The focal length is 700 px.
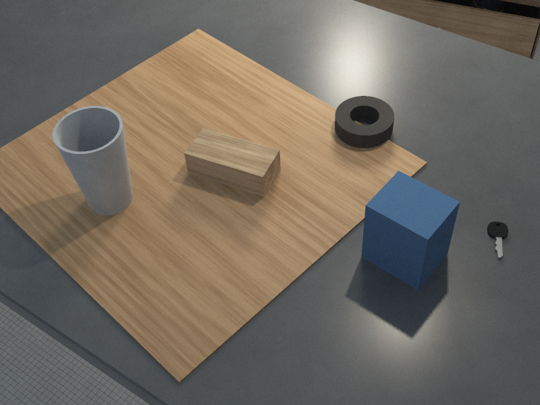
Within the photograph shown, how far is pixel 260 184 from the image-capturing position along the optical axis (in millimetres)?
712

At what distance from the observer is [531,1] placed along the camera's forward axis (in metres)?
1.80

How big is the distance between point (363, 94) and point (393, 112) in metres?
0.07

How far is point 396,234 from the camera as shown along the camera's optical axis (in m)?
0.61

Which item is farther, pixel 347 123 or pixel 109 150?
pixel 347 123

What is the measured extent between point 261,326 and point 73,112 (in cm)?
27.3

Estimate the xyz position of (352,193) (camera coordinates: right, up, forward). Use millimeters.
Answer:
(85, 9, 721)

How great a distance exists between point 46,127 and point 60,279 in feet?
0.72

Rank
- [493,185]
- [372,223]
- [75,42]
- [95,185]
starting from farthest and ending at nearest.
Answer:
1. [75,42]
2. [493,185]
3. [95,185]
4. [372,223]

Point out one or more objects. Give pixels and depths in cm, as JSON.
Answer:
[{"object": "block", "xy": [408, 229], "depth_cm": 59.5}, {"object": "cup", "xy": [100, 164], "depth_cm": 65.3}]

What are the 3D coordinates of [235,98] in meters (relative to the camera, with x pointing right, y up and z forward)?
(-0.041, 0.122, 0.827)

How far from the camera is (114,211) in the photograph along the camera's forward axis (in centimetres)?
71.4

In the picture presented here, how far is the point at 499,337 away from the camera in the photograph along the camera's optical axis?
0.61 metres

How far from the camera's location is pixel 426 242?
58.9cm

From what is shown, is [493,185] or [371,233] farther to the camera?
[493,185]

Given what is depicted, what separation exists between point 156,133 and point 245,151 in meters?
0.13

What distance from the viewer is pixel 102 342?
62.3 centimetres

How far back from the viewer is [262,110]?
2.663ft
